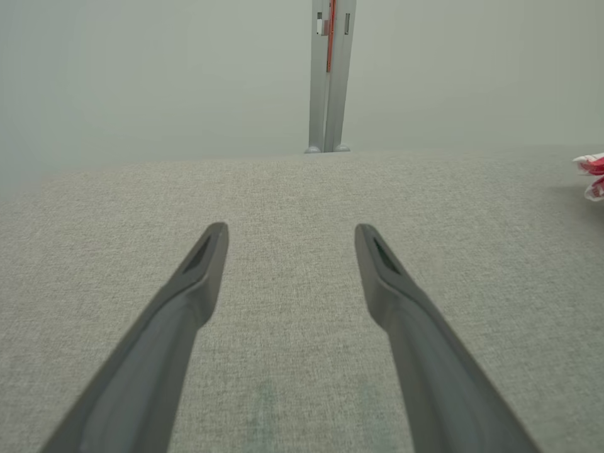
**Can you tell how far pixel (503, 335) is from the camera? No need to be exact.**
7 in.

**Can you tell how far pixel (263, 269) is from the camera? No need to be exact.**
8 in.

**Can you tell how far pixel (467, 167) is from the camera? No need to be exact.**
14 in.

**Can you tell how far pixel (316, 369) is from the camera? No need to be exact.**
6 in.

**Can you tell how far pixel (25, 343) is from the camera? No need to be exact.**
7 in.

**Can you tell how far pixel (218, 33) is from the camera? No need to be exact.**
21 in.

